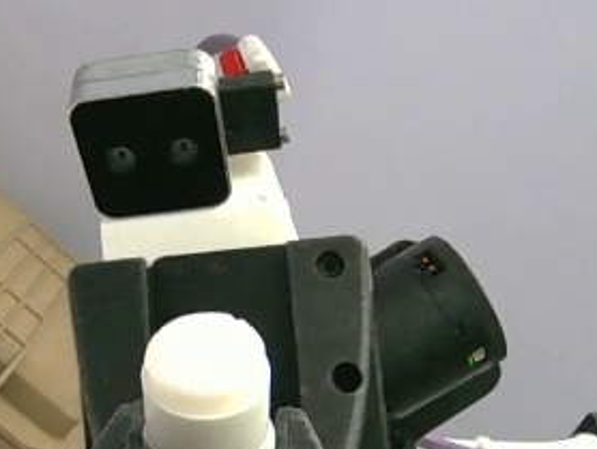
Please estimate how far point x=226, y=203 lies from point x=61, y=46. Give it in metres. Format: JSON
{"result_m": 0.509}
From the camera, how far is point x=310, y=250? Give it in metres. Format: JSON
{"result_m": 0.225}
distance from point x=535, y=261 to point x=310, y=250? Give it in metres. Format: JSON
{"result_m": 0.583}
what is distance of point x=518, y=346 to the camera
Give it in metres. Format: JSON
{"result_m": 0.787}
